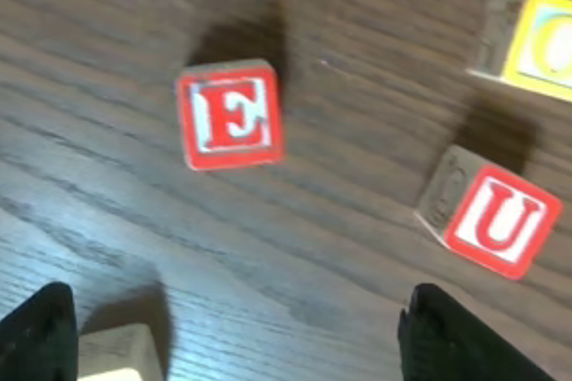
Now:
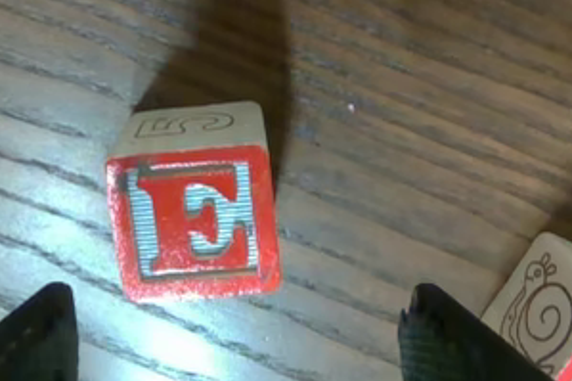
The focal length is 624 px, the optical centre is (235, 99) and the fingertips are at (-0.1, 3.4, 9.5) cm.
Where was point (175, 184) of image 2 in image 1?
[220, 92]
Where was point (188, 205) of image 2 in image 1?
[228, 106]
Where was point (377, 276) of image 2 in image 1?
[345, 179]
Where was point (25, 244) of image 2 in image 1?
[113, 159]
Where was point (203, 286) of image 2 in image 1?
[237, 157]
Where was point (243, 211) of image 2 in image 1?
[261, 110]
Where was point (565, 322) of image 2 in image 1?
[460, 187]
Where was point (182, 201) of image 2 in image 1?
[225, 104]
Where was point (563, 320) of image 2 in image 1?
[459, 186]
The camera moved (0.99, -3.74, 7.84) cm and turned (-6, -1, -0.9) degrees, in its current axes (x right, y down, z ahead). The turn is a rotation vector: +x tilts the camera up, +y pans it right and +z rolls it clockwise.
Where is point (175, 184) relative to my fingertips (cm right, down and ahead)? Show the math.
Same point in image 1: (220, 92)
Lens distortion: small
With the camera's turn undone = (220, 92) rotated by (6, 1, 0.9) degrees = (231, 26)
Disparity in y = 26 − 184 = -158 px
Pixels from centre = 26 − 99 = -73 px
Depth = (focal length × move down − pixels from centre × move ahead) ÷ disparity = (624 × (-3.74) − (-73) × 7.84) ÷ (-158) = (-2333.76 − (-572.32)) ÷ (-158) = -1761.44 ÷ (-158) = 11.1 cm
Right of the camera = (x − centre x) × depth ÷ focal length = (175 − 235) × 11.1 ÷ 624 = -1.1 cm
Down from the camera = (y − centre y) × depth ÷ focal length = (184 − 99) × 11.1 ÷ 624 = 1.5 cm
From the fingertips = (right, down, depth) − fingertips = (-1.1, 1.5, 11.1) − (-0.1, 3.4, 9.5) = (-1.0, -1.9, 1.6) cm
Would the fingertips close on that exact spot? no
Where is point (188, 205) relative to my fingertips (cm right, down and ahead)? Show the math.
Same point in image 1: (228, 106)
Lens distortion: small
With the camera's turn undone = (228, 106) rotated by (6, 1, 0.9) degrees = (239, 40)
Disparity in y = 40 − 205 = -165 px
Pixels from centre = 40 − 99 = -59 px
Depth = (focal length × move down − pixels from centre × move ahead) ÷ disparity = (624 × (-3.74) − (-59) × 7.84) ÷ (-165) = (-2333.76 − (-462.56)) ÷ (-165) = -1871.2 ÷ (-165) = 11.3 cm
Right of the camera = (x − centre x) × depth ÷ focal length = (188 − 235) × 11.3 ÷ 624 = -0.9 cm
Down from the camera = (y − centre y) × depth ÷ focal length = (205 − 99) × 11.3 ÷ 624 = 1.9 cm
From the fingertips = (right, down, depth) − fingertips = (-0.9, 1.9, 11.3) − (-0.1, 3.4, 9.5) = (-0.8, -1.5, 1.8) cm
Would the fingertips close on that exact spot? no
